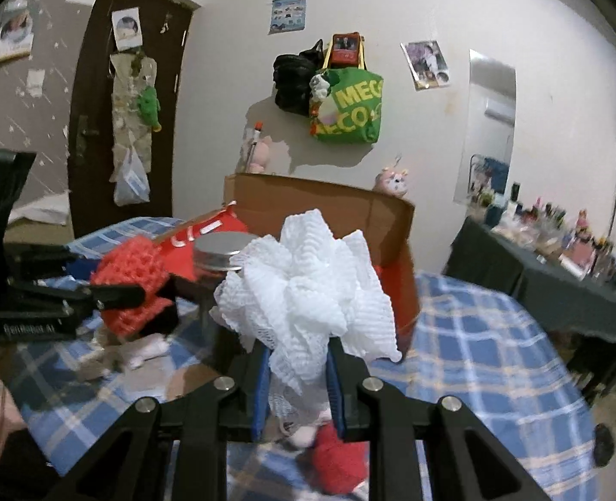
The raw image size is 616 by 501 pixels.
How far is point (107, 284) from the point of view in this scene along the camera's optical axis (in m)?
0.14

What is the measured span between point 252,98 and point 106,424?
1.56 m

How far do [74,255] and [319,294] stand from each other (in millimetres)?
204

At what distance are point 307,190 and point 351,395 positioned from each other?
452 mm

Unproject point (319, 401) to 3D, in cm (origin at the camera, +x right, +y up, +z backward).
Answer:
(0.5, -6.4, -10.0)

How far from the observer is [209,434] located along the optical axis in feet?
0.15

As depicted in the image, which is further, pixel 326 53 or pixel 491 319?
pixel 326 53

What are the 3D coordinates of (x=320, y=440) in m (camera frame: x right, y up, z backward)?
(0.010, -0.129, -0.147)

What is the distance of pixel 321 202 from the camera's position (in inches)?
19.34

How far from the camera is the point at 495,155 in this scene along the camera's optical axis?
1.06 metres

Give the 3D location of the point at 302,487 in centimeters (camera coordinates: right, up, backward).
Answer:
(-0.1, -16.5, -12.9)

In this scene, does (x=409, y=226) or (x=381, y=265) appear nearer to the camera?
(x=409, y=226)

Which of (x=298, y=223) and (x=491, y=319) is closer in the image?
(x=298, y=223)

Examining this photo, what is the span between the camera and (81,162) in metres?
0.89

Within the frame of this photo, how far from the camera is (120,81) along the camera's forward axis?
90.6 cm

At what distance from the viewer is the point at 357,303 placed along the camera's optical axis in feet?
0.33

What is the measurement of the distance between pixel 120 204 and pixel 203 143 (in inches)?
25.08

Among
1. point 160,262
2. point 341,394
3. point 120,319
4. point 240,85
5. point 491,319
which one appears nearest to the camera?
point 341,394

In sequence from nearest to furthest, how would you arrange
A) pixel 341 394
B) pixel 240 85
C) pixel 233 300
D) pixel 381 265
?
pixel 341 394
pixel 233 300
pixel 381 265
pixel 240 85

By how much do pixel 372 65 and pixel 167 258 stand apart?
132.8cm

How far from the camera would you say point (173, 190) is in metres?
1.65

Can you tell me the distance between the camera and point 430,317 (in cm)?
35.7

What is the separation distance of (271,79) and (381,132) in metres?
0.68
